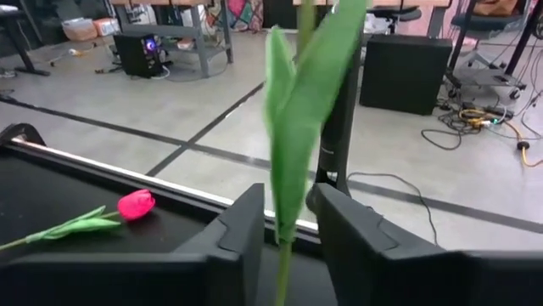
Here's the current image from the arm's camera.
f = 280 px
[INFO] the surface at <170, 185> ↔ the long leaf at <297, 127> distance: 1.2 feet
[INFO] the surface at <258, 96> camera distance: 9.0 feet
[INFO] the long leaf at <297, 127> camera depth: 0.3 feet
